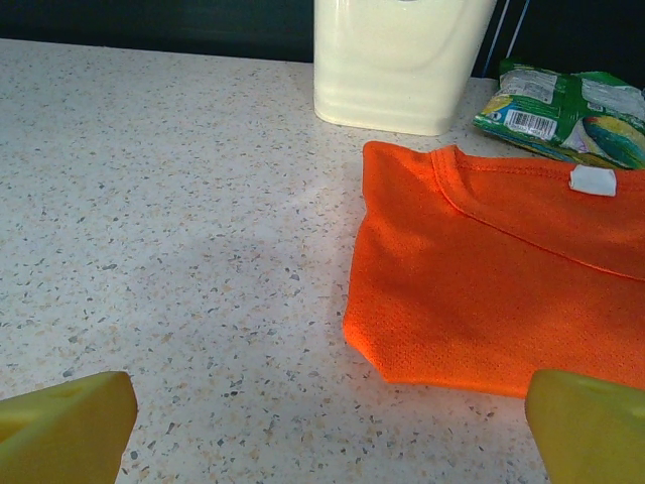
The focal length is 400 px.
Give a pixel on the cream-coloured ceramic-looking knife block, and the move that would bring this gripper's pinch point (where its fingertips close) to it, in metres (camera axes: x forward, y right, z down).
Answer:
[403,61], offset (0.176, 0.053, -0.162)

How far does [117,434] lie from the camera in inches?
3.45

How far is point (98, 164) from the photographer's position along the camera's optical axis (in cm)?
27.4

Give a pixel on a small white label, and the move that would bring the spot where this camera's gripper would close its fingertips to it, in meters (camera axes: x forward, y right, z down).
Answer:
[593, 180], offset (0.132, 0.154, -0.072)

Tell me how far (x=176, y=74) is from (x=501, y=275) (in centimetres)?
34.1

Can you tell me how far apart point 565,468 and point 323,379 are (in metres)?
0.110

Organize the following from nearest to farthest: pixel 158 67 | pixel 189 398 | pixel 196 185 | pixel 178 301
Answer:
1. pixel 189 398
2. pixel 178 301
3. pixel 196 185
4. pixel 158 67

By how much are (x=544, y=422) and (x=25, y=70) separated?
1.553 ft

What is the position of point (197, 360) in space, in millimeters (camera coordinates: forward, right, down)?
(180, -58, 52)

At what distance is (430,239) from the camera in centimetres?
20.0

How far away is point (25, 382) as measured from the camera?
0.554ft

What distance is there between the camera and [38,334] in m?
0.184

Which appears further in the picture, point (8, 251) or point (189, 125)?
point (189, 125)

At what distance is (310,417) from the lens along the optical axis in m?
0.166

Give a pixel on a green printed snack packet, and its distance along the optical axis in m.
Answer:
[564, 101], 0.317 m

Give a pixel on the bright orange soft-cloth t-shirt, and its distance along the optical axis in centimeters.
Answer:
(484, 292), 18.0 centimeters

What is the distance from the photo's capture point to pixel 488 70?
410 millimetres

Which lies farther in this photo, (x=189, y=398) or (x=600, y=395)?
(x=189, y=398)

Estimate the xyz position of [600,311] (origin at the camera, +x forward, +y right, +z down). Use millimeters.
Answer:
(174, 123, 29)

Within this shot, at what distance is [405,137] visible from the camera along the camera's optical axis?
1.027ft

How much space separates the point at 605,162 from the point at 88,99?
41.3 cm
